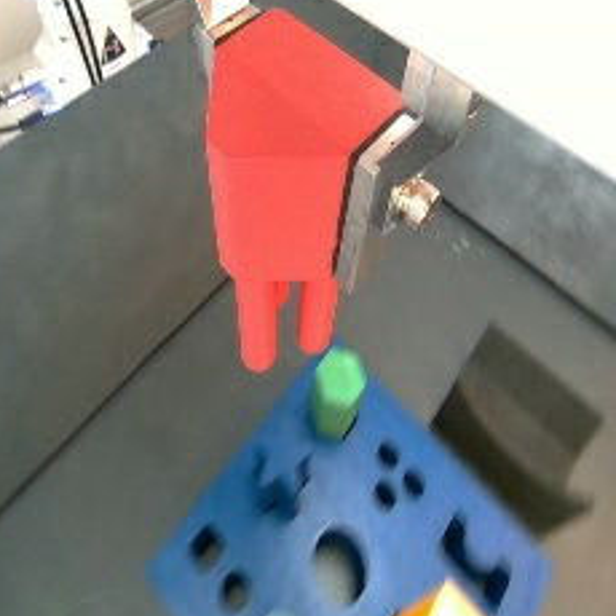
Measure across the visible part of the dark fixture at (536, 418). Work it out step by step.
True size ≈ 11.0 cm
Opposite edges: (485, 477), (565, 386)
Size in pixels = √((565 - 485)² + (477 - 386)²) = 121 px
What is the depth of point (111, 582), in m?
0.36
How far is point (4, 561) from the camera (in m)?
0.37
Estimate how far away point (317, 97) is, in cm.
12.3
